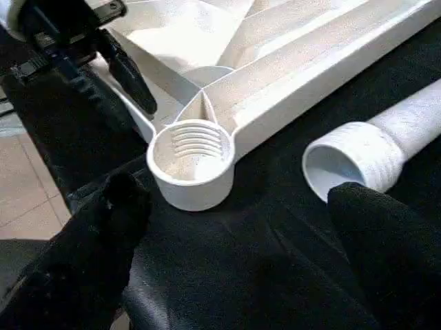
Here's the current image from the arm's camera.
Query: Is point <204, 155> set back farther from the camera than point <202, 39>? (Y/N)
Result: N
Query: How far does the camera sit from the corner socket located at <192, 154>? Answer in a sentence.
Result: The camera depth at the corner socket located at <192, 154> is 0.214 m.
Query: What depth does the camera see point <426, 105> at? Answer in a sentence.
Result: Point <426, 105> is at a depth of 0.205 m.
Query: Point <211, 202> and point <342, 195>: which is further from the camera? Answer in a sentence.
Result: Of point <211, 202> and point <342, 195>, the one farther from the camera is point <211, 202>.
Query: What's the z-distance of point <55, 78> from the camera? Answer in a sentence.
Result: Along the camera's viewing axis, point <55, 78> is 0.338 m out.
